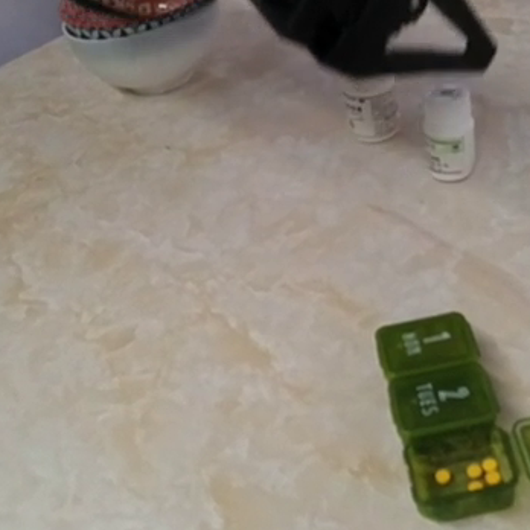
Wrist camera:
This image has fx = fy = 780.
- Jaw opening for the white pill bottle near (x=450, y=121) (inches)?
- 1.1 in
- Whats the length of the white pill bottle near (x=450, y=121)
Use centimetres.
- 5.4 cm
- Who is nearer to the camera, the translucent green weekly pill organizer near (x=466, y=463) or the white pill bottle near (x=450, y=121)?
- the translucent green weekly pill organizer
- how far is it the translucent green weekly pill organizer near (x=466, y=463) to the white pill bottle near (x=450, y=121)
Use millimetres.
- 198 mm
